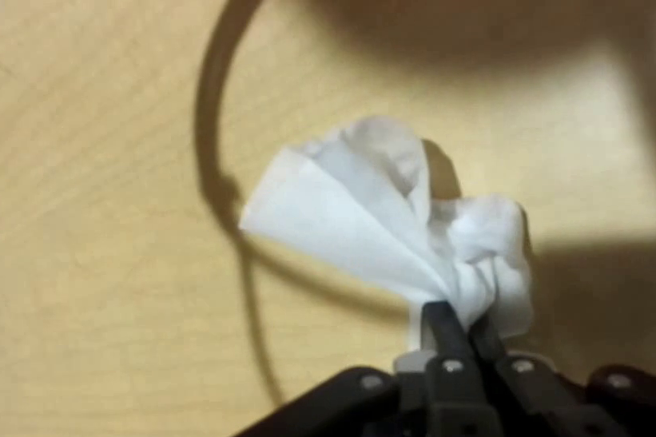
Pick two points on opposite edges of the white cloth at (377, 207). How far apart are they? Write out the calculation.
True size ≈ 8.0 cm
Opposite edges: (277, 154), (530, 288)
Size in pixels = √((530 − 277)² + (288 − 154)²) = 286 px
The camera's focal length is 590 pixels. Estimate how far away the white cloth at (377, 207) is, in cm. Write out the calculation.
Distance = focal length × true size / size in pixels = 590 × 8.0 / 286 = 16.5 cm
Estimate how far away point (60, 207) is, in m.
0.248
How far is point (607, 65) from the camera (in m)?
0.144
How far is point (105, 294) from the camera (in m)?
0.247
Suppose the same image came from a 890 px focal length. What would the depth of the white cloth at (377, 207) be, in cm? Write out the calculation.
Distance = focal length × true size / size in pixels = 890 × 8.0 / 286 = 24.9 cm
